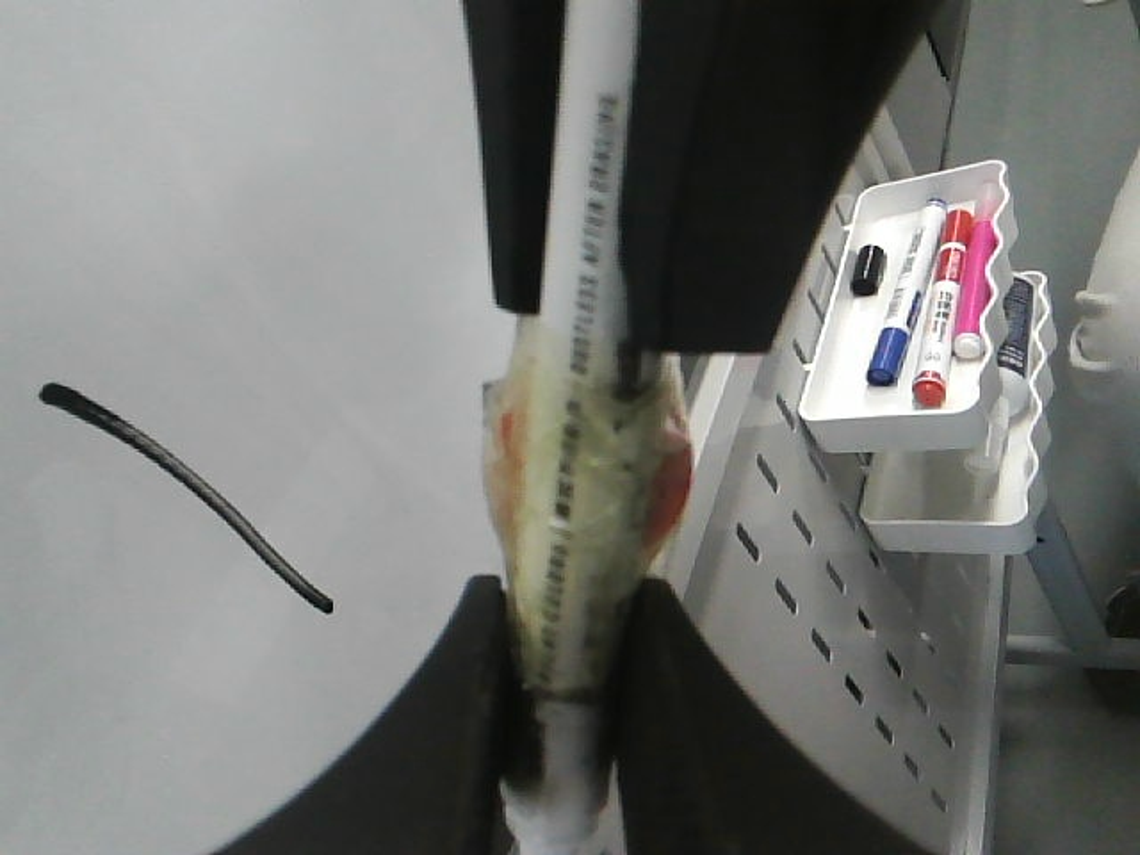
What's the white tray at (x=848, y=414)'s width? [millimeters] My estimate is 97 mm.
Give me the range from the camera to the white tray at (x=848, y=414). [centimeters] Roughly 44.8 cm from the viewpoint.
